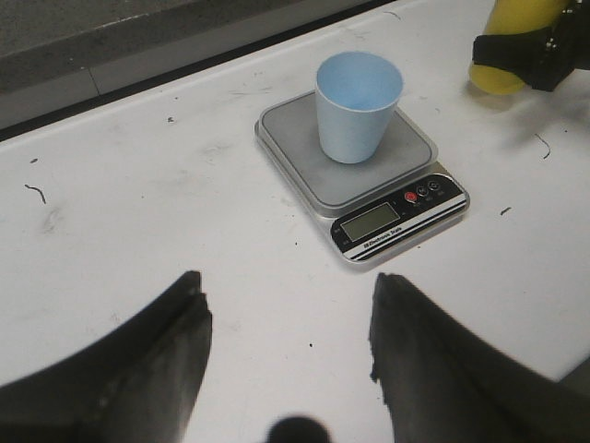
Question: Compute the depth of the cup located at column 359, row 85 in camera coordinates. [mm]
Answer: about 420 millimeters

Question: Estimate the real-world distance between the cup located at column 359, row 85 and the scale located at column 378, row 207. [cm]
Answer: about 11.5 centimeters

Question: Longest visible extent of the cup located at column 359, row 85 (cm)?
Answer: about 9.9 centimeters

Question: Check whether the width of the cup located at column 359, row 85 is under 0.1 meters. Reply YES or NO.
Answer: YES

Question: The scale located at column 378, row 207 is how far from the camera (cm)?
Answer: about 42.9 centimeters

